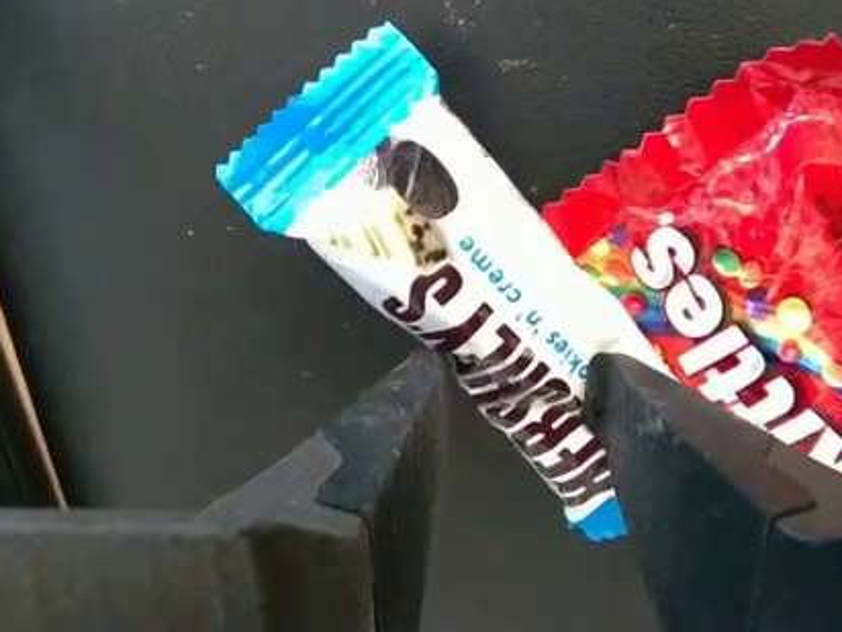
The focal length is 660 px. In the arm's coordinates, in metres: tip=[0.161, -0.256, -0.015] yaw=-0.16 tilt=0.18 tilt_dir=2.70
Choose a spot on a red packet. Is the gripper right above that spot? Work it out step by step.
Red packet: pixel (800, 285)
Spot straight below the gripper: (537, 384)
Error right in the image: about 0.037 m
Error up in the image: about 0.021 m
Image right, in the arm's axes = (cos(yaw), sin(yaw)) = (cos(-0.16), sin(-0.16)) = (0.987, -0.159)
Image up, in the arm's axes = (-sin(yaw), cos(yaw)) = (0.159, 0.987)
Move = error right * image right + error up * image up = 0.037 * (0.987, -0.159) + 0.021 * (0.159, 0.987) = (0.040, 0.015) m
New position = tip + move = (0.161, -0.256) + (0.040, 0.015) = (0.201, -0.241) m
Length of the move = sqrt(0.040^2 + 0.015^2) = 0.043 m
Lined up (within 0.02 m)? 0.043 >= 0.02, so no
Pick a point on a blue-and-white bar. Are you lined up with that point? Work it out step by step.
Blue-and-white bar: pixel (430, 285)
Spot straight below the gripper: (537, 384)
Error right in the image: about -0.015 m
Error up in the image: about 0.020 m
Image right, in the arm's axes = (cos(yaw), sin(yaw)) = (cos(-0.16), sin(-0.16)) = (0.987, -0.159)
Image up, in the arm's axes = (-sin(yaw), cos(yaw)) = (0.159, 0.987)
Move = error right * image right + error up * image up = -0.015 * (0.987, -0.159) + 0.020 * (0.159, 0.987) = (-0.012, 0.022) m
New position = tip + move = (0.161, -0.256) + (-0.012, 0.022) = (0.149, -0.234) m
Length of the move = sqrt((-0.012)^2 + 0.022^2) = 0.025 m
Lined up (within 0.02 m)? 0.025 >= 0.02, so no
